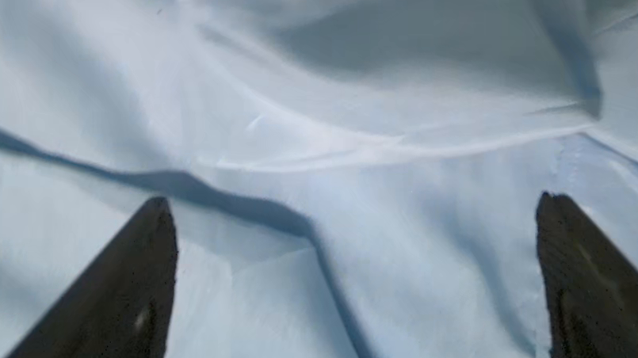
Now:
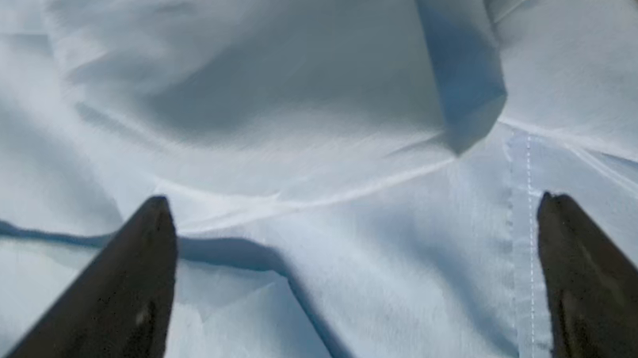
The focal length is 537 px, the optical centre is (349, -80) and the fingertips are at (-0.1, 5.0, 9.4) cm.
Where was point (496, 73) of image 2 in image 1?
[594, 77]
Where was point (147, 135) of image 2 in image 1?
[276, 63]
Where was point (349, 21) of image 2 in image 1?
[472, 4]
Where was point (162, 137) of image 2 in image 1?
[292, 66]
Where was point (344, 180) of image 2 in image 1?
[475, 132]
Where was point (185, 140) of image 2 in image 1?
[316, 73]
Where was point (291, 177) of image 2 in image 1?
[420, 123]
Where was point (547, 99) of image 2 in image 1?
[625, 111]
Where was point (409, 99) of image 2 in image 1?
[532, 76]
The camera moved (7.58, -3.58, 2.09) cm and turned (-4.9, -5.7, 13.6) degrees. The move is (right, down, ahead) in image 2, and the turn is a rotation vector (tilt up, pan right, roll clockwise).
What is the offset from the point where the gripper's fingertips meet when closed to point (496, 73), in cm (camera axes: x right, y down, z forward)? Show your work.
In image 1: (594, 77)
Lens distortion: small
Without the rotation = (594, 77) rotated by (4.9, 5.7, -13.6) degrees = (683, -34)
Disparity in x = 683 - 496 = 187 px
Pixels from centre = 683 - 349 = 334 px
Depth = (focal length * move right - pixels from centre * move ahead) / disparity = (537 * 7.58 - 334 * 2.09) / 187 = (4070.46 - 698.06) / 187 = 3372.4 / 187 = 18.0 cm
Right of the camera ~ 4.9 cm
Down from the camera ~ 4.8 cm
Offset = (right, down, depth) - fingertips = (4.9, 4.8, 18.0) - (-0.1, 5.0, 9.4) = (5.0, -0.2, 8.6) cm
Between the fingers? no
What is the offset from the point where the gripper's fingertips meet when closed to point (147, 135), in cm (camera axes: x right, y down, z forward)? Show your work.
In image 1: (276, 63)
Lens distortion: small
Without the rotation = (276, 63) rotated by (4.9, 5.7, -13.6) degrees = (360, 21)
Disparity in x = 360 - 147 = 213 px
Pixels from centre = 360 - 349 = 11 px
Depth = (focal length * move right - pixels from centre * move ahead) / disparity = (537 * 7.58 - 11 * 2.09) / 213 = (4070.46 - 22.99) / 213 = 4047.47 / 213 = 19.0 cm
Right of the camera ~ -7.2 cm
Down from the camera ~ 7.2 cm
Offset = (right, down, depth) - fingertips = (-7.2, 7.2, 19.0) - (-0.1, 5.0, 9.4) = (-7.1, 2.2, 9.6) cm
Between the fingers? no
